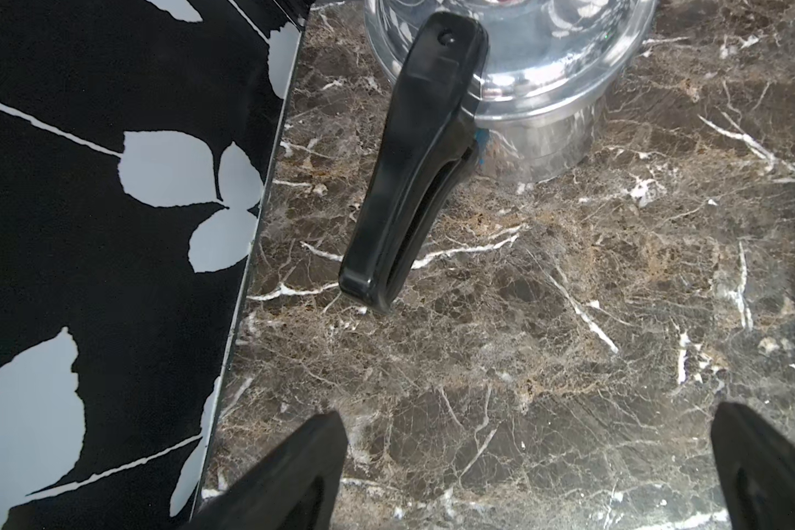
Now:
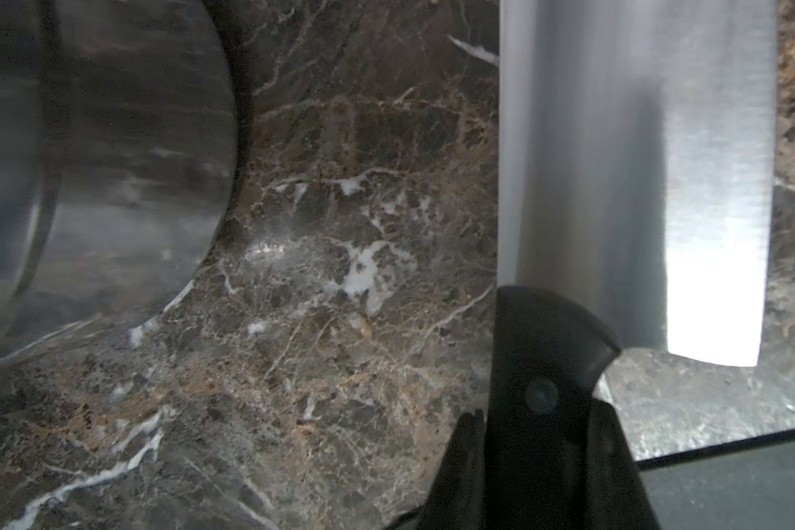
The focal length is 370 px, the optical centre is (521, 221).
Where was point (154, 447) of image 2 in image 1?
[511, 240]
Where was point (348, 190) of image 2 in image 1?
[642, 156]
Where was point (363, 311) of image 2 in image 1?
[637, 204]
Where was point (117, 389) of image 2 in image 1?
[501, 210]
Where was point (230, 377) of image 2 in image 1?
[563, 217]
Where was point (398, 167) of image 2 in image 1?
[666, 154]
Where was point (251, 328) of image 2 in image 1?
[580, 199]
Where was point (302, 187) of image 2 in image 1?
[621, 150]
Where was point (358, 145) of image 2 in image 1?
[650, 141]
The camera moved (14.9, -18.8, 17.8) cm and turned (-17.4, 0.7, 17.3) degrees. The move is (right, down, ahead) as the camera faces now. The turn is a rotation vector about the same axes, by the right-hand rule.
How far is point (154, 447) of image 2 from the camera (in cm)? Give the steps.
Match in image 1: (511, 240)
Lens distortion: small, but non-square pixels can throw off triangulation
Estimated depth ≈ 17.5 cm
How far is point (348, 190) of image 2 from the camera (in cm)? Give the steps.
Match in image 1: (642, 156)
Lens distortion: small
Without the rotation = (642, 156) rotated by (17.4, -0.7, -17.3) degrees = (606, -7)
Disparity in x = 606 - 348 = 258 px
Pixels from centre = 606 - 521 = 85 px
Depth = (focal length * move right - pixels from centre * move ahead) / disparity = (370 * 14.9 - 85 * 17.8) / 258 = (5513 - 1513) / 258 = 4000 / 258 = 15.5 cm
